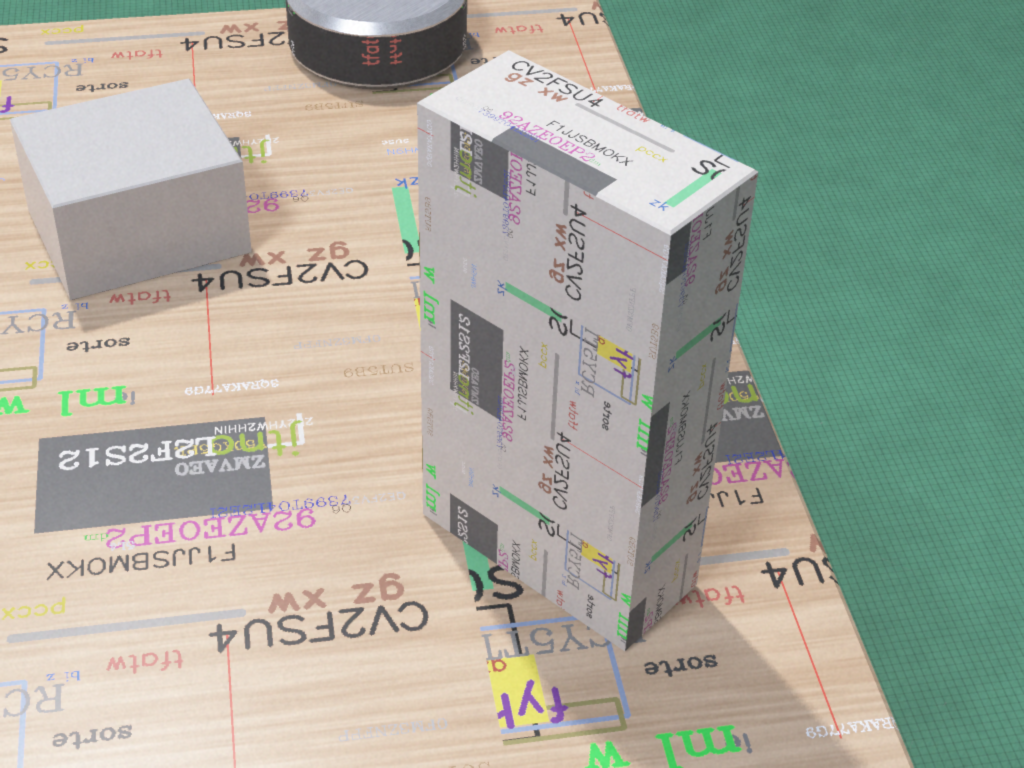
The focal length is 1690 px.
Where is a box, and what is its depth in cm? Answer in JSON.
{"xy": [574, 336], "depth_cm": 47.8}
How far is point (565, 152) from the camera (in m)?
0.455
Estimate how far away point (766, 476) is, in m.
0.603
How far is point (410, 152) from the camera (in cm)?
74.7
